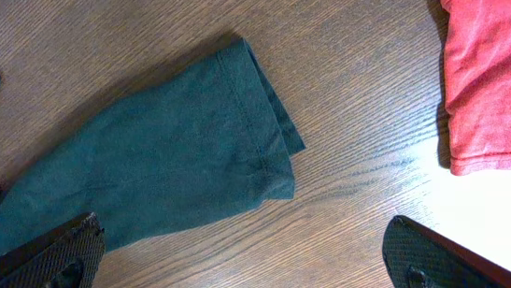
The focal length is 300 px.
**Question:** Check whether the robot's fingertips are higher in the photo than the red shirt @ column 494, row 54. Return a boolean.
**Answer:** False.

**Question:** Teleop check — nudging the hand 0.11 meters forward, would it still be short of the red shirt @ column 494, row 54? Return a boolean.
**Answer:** true

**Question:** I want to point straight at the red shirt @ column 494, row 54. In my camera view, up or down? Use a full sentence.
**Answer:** For the fingers to point right at the red shirt @ column 494, row 54, the wrist-cam view says move up.

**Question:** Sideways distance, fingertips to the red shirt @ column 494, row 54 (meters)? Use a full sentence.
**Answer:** The left/right gap between the gripper fingers and the red shirt @ column 494, row 54 measures 0.180 meters to the right.

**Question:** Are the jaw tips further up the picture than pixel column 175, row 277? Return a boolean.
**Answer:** True.

